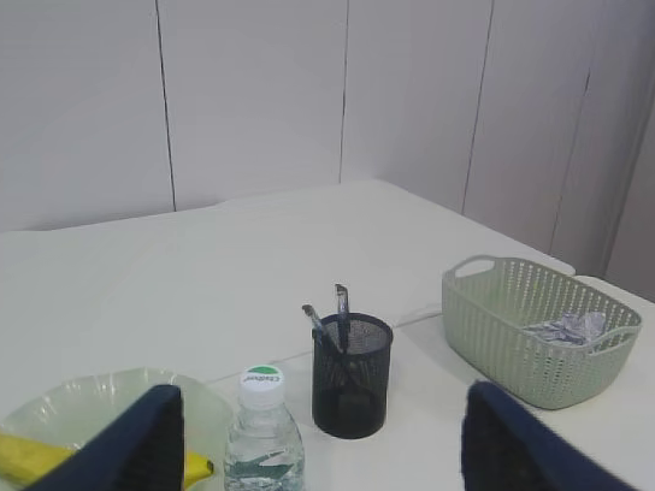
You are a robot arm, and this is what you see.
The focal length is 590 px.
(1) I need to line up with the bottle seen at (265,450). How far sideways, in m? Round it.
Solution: left by 0.04 m
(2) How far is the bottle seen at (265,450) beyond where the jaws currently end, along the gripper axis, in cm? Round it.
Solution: ~23 cm
